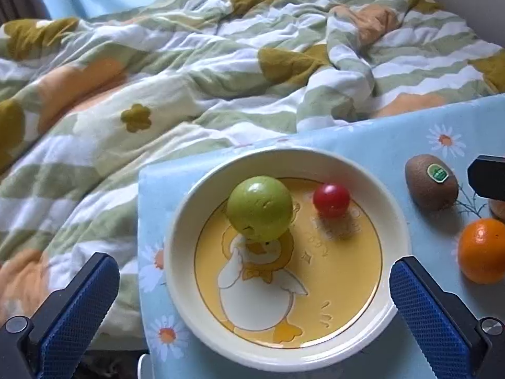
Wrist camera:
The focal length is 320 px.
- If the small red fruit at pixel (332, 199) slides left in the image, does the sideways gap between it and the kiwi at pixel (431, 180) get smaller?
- No.
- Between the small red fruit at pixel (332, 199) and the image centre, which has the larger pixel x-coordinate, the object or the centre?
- The object.
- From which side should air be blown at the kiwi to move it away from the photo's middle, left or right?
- Left.
